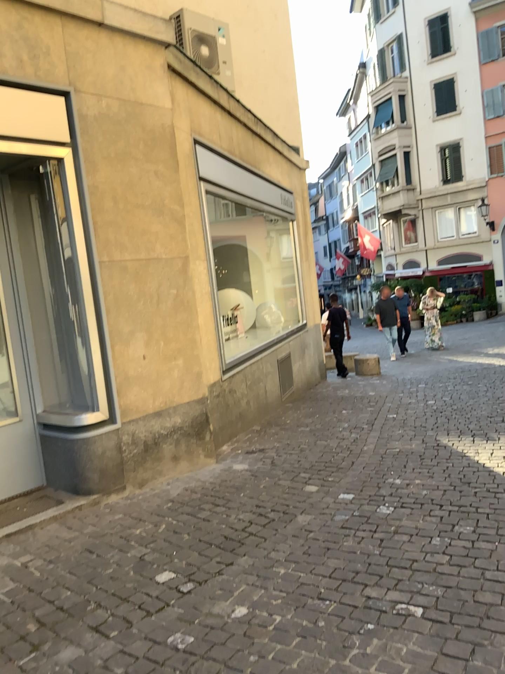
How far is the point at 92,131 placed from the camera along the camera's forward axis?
3998mm

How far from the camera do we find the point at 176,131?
4680mm

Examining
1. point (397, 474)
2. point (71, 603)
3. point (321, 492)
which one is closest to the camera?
point (71, 603)

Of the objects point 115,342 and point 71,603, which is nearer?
point 71,603

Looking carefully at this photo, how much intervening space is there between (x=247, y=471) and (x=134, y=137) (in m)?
2.75

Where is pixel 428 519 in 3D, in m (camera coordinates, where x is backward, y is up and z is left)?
(-3.31, -1.11, -1.04)

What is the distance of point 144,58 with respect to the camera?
4.42 meters

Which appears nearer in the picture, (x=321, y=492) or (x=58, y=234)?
(x=321, y=492)

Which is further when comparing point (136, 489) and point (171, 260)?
point (171, 260)

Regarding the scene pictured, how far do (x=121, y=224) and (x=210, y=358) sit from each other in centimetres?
138

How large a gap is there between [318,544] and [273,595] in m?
0.57

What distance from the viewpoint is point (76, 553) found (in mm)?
3170

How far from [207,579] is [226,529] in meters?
0.60

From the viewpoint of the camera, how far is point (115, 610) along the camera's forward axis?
2.53 meters

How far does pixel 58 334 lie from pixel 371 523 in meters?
2.68

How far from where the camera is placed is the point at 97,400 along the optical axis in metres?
4.07

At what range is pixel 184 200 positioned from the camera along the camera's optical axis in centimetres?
469

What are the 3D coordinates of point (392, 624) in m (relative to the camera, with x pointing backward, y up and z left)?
(-2.26, -1.18, -0.57)

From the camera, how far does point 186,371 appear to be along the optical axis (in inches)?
183

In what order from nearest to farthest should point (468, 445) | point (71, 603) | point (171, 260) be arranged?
point (71, 603) < point (171, 260) < point (468, 445)

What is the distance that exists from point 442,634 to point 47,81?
12.7ft

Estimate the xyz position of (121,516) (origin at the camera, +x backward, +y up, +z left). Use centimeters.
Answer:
(-367, -122, 85)

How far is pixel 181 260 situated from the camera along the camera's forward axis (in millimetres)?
4645
